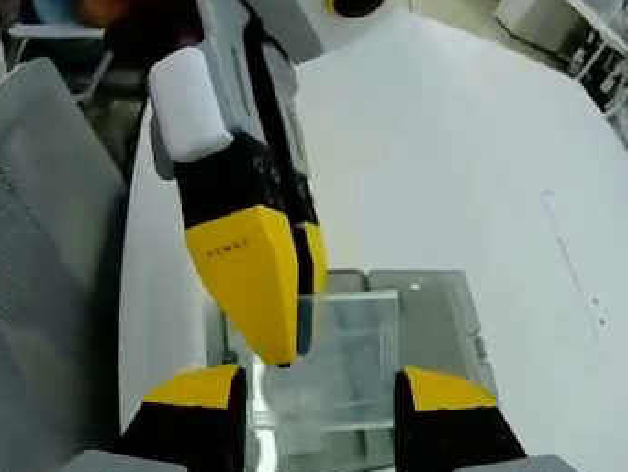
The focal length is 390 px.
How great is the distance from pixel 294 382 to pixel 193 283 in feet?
0.699

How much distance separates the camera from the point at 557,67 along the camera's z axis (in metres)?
3.260

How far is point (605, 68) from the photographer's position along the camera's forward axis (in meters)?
2.938

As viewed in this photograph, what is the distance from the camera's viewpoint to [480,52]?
77.2 centimetres

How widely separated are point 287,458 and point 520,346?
0.935ft

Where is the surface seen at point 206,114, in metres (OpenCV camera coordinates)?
(-0.030, -0.033, 0.101)

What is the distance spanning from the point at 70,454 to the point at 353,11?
314 millimetres

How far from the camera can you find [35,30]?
2.009ft

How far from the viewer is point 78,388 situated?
0.236 metres

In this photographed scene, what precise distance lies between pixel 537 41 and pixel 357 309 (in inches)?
171.82

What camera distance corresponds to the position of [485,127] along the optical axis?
59.1cm

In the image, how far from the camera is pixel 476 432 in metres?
0.073

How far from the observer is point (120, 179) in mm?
333

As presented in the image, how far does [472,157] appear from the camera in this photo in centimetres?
53.4

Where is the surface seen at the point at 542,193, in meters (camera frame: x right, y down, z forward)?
(0.372, -0.061, 0.552)

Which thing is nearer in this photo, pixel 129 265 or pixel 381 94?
pixel 129 265

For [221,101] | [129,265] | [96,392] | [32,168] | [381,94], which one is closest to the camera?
[221,101]

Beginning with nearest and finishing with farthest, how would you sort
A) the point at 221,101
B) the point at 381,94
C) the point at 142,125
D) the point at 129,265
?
the point at 221,101 → the point at 129,265 → the point at 142,125 → the point at 381,94

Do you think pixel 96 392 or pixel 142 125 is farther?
pixel 142 125

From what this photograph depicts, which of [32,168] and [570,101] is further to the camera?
[570,101]

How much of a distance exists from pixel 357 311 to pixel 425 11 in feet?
10.689

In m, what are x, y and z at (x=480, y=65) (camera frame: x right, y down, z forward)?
(0.362, -0.363, 0.727)

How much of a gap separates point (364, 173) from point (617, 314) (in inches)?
18.73
